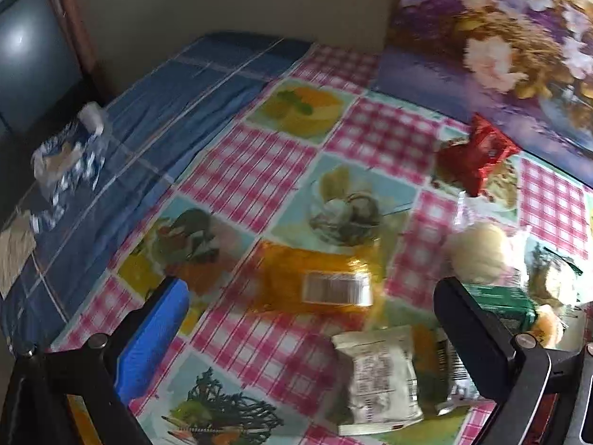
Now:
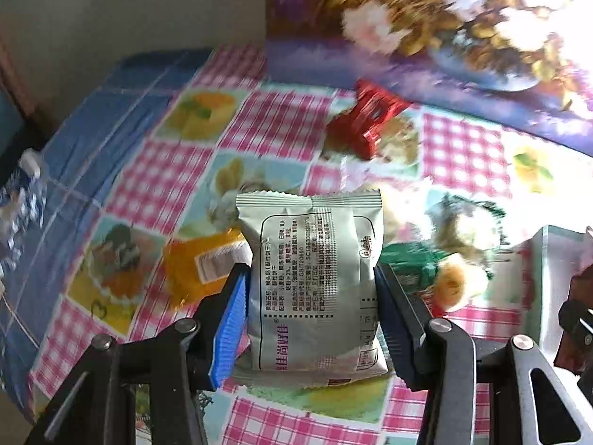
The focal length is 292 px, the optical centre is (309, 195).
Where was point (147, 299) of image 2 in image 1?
[222, 300]
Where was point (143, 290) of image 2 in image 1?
[218, 289]
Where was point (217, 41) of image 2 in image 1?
[317, 36]
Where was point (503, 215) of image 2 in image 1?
[580, 273]
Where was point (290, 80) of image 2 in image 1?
[398, 95]
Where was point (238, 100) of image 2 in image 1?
[344, 103]
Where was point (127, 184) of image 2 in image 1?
[209, 165]
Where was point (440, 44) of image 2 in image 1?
[550, 95]
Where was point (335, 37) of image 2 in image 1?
[454, 63]
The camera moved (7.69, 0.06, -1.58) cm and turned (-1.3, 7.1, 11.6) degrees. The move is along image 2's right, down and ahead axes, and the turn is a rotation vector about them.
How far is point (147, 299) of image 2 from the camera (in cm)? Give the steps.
Same point in image 1: (222, 300)
Lens distortion: too large to triangulate
Estimated depth ≈ 24.9 cm
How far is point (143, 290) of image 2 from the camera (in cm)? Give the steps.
Same point in image 1: (218, 289)
Lens distortion: too large to triangulate
Estimated depth ≈ 25.4 cm
